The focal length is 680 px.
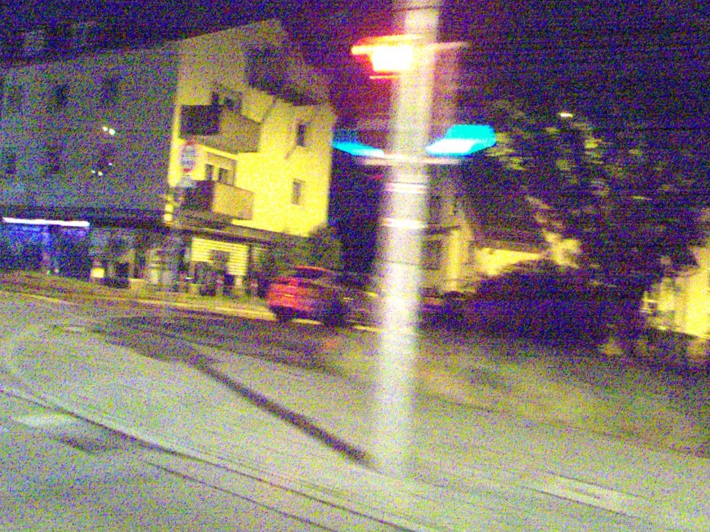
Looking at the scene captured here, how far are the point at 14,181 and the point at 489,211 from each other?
77.1ft

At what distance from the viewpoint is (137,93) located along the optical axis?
26.1m

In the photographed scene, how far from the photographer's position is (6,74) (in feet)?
100

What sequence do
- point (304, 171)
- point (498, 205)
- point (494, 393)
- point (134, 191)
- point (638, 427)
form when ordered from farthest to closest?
1. point (498, 205)
2. point (304, 171)
3. point (134, 191)
4. point (494, 393)
5. point (638, 427)

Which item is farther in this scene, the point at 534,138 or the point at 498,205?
the point at 498,205

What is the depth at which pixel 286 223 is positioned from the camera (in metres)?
31.4

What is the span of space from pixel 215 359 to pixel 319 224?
82.6ft

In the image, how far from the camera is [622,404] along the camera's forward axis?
844 centimetres

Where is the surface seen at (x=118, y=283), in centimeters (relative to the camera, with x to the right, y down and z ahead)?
(-913, 66, 2625)

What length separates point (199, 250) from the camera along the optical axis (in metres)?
26.9

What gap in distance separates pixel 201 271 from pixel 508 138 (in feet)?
45.4

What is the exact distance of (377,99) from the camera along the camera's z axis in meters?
5.12

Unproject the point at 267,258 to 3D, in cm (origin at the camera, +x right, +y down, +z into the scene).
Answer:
(-342, -31, 2678)

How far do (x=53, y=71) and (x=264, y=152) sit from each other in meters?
9.50

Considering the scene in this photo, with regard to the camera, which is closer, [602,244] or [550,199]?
[602,244]

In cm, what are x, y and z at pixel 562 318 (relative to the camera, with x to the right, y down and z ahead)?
(485, 119, 1613)

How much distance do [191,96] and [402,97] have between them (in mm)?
22190

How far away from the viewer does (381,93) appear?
5.10 metres

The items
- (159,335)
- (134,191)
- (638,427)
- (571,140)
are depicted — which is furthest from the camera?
(134,191)

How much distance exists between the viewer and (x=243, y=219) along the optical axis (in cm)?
2750

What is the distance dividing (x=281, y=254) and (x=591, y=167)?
12.9m

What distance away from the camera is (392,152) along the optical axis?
5.05m

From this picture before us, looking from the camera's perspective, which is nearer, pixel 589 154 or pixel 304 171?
pixel 589 154
